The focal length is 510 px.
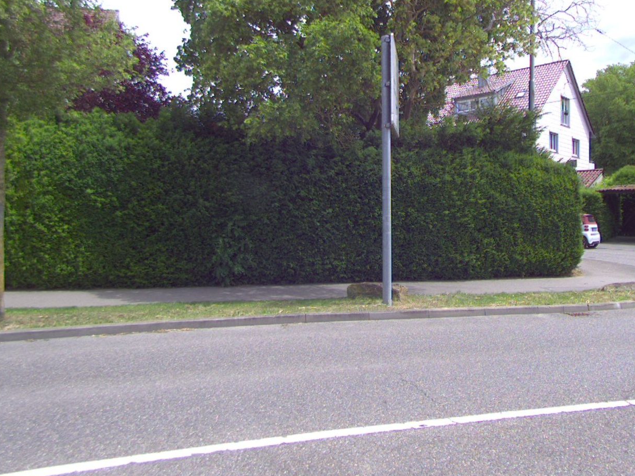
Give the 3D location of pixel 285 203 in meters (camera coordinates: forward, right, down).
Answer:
(11.94, -0.72, -0.78)

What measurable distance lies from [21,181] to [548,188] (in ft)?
41.1

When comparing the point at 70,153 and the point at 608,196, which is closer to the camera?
the point at 70,153

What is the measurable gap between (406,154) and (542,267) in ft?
15.3

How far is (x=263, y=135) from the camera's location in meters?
10.4

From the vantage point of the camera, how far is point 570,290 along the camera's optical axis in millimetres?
10183

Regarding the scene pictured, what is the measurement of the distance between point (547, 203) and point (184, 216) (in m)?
9.17

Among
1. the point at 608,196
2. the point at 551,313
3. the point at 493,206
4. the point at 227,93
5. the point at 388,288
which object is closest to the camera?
the point at 551,313

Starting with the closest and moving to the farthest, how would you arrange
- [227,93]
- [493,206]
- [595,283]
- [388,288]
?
[388,288] < [595,283] < [493,206] < [227,93]

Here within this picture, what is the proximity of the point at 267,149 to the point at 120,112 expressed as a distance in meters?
3.46

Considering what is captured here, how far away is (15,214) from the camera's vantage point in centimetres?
1123

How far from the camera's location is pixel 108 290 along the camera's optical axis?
35.3ft

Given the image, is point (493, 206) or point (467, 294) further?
point (493, 206)

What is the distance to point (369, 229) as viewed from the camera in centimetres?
1236

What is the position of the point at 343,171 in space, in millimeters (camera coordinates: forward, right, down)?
(12264, 644, -1549)

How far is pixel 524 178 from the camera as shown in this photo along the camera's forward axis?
42.8 ft

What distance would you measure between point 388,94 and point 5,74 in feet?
18.6

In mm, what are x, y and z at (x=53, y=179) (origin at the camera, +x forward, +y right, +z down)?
(11271, -5596, -1208)

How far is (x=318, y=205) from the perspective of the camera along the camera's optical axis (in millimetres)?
12133

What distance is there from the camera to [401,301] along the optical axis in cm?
888

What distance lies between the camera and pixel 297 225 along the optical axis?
12053mm

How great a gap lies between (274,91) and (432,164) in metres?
4.66
